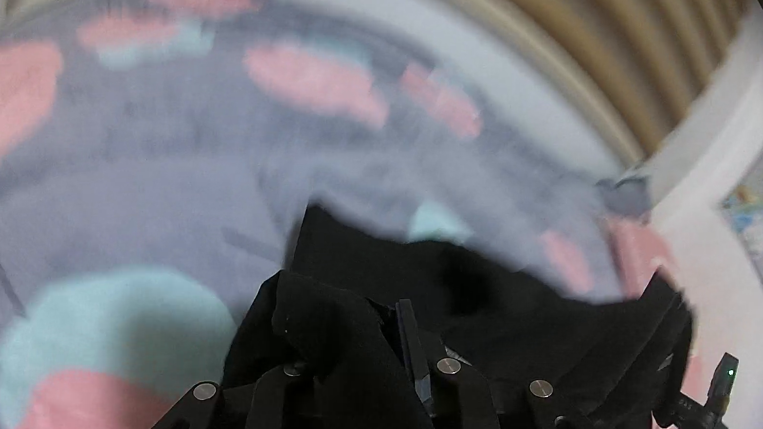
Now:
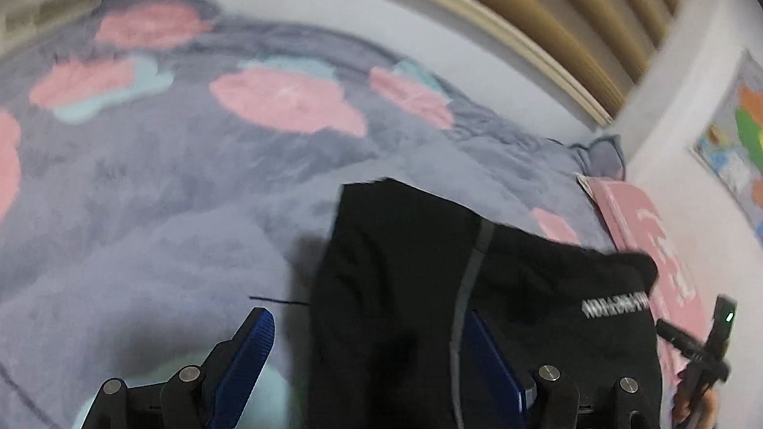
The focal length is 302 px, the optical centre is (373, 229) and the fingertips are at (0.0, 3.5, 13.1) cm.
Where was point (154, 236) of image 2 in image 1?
[156, 165]
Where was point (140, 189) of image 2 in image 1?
[156, 128]
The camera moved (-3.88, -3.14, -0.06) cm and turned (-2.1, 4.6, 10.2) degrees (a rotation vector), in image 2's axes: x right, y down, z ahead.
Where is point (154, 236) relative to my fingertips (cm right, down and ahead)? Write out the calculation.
Match in image 1: (156, 165)
Lens distortion: too large to triangulate
Estimated depth ≈ 18.7 cm
Right of the camera ≈ -16.8 cm
Down from the camera ≈ 0.5 cm
Offset = (right, down, depth) − fingertips = (-16.8, 0.5, 18.7) − (0.0, 3.5, 13.1) = (-16.8, -3.0, 5.6) cm
Would closing now pinch that exact spot? no
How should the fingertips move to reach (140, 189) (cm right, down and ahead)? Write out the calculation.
Match in image 1: (156, 128)
Lens distortion: too large to triangulate
Estimated depth ≈ 20.3 cm
Right of the camera ≈ -20.3 cm
Down from the camera ≈ -3.4 cm
Offset = (right, down, depth) − fingertips = (-20.3, -3.4, 20.3) − (0.0, 3.5, 13.1) = (-20.3, -6.9, 7.2) cm
Would closing now pinch that exact spot? no
